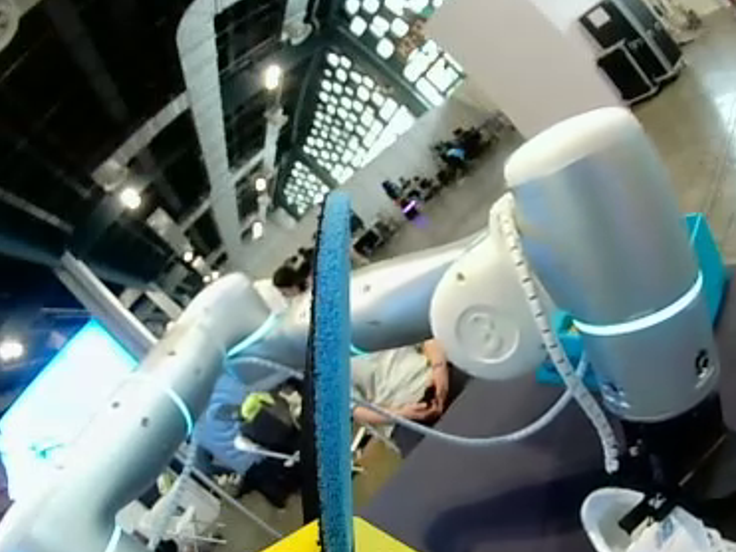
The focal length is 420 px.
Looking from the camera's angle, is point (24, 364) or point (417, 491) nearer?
point (417, 491)

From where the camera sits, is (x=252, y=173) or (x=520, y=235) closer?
(x=520, y=235)

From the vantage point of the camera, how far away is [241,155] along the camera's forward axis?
301.82 inches

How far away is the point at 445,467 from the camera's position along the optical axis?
80.0cm

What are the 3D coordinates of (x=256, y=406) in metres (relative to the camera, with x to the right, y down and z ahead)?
(-0.706, 0.809, 2.486)

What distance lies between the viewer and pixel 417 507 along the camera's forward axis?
0.753 metres

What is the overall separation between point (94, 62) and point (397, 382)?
524.9 cm

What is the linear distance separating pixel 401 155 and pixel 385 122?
2.313 ft

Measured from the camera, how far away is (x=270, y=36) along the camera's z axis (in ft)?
19.541

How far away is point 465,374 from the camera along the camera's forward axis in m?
1.542

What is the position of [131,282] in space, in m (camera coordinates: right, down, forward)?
(-4.290, -0.049, 6.819)

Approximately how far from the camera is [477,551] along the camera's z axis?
0.544m

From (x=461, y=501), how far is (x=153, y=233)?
780.8cm

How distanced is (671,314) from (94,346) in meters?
1.969

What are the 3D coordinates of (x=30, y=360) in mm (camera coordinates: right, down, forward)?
(-5775, 1104, 5364)

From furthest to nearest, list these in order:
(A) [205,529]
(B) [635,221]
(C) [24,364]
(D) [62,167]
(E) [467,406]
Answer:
(C) [24,364] > (D) [62,167] > (A) [205,529] > (E) [467,406] > (B) [635,221]

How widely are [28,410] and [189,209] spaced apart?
669.6 cm

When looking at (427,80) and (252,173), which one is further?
(252,173)

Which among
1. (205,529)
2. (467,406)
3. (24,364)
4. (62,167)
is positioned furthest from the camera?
(24,364)

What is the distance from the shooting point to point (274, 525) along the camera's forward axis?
2.942m

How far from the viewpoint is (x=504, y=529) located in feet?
1.788

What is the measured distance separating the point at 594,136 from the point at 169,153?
24.239 ft

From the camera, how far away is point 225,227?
7.488 m
